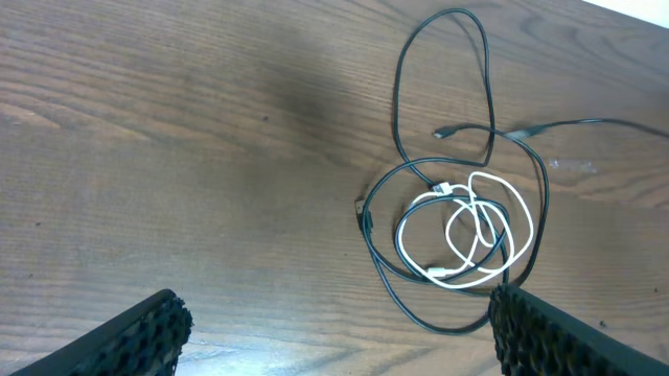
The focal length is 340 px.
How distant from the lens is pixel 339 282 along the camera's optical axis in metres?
0.329

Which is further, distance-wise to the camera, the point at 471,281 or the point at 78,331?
the point at 471,281

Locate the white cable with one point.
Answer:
(476, 221)

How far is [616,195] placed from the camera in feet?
1.529

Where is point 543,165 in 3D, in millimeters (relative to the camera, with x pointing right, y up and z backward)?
(268, 30, -439)

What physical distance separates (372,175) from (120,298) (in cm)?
25.6

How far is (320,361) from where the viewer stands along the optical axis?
1.006 ft

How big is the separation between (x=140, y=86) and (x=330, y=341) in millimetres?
300

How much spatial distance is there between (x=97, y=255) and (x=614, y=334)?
0.562m

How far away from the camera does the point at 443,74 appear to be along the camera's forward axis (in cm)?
43.2

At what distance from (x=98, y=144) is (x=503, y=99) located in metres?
0.466

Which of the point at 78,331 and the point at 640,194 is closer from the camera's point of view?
the point at 78,331

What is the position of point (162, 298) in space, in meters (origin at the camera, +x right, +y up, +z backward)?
(-0.045, -0.028, -0.086)

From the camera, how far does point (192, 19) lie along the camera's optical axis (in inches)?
13.90

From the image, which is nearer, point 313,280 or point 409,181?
point 313,280

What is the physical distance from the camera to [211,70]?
34.5 centimetres

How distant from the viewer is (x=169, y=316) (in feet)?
0.292

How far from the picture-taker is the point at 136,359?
7.6 cm
